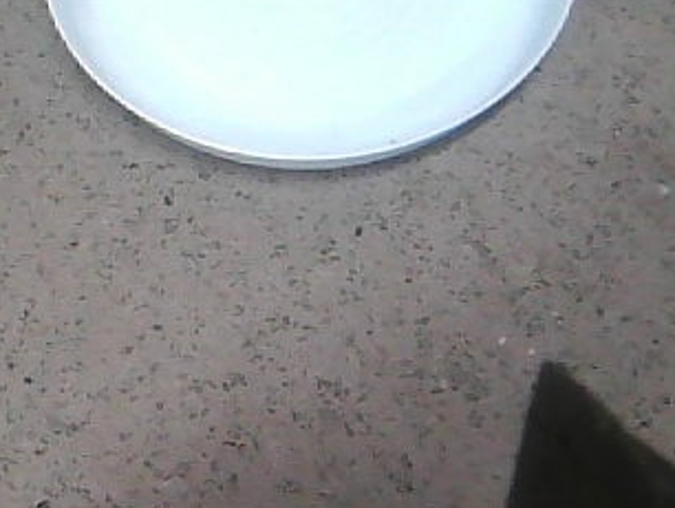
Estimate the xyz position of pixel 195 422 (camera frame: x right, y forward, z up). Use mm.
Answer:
(-41, 310, -49)

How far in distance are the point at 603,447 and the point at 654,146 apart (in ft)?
0.905

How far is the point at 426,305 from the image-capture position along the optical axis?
0.330m

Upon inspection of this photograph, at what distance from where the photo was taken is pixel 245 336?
32.3 centimetres

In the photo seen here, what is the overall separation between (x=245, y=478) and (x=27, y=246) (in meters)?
0.101

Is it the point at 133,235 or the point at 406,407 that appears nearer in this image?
the point at 406,407

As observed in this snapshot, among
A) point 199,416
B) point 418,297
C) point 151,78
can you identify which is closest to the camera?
point 199,416

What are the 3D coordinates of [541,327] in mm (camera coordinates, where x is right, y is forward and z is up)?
(59, 329, -22)

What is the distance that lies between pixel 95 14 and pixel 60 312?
4.26 inches

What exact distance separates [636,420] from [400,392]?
6.5cm

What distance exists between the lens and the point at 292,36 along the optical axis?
14.53 inches

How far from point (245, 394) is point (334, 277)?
4.6 cm

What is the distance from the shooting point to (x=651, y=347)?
1.077ft

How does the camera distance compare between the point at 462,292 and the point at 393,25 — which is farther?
the point at 393,25

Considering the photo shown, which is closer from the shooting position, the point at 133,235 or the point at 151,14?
the point at 133,235

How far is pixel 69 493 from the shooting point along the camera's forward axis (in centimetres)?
29.9

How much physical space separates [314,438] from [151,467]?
1.84 inches

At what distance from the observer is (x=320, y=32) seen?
371 millimetres

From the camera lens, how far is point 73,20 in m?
0.355

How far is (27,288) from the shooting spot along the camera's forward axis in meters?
0.326

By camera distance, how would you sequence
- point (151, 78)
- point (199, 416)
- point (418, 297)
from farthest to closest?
point (151, 78)
point (418, 297)
point (199, 416)

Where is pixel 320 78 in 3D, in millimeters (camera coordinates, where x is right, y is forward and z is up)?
(-6, 362, 59)

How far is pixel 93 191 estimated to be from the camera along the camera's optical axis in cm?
34.2
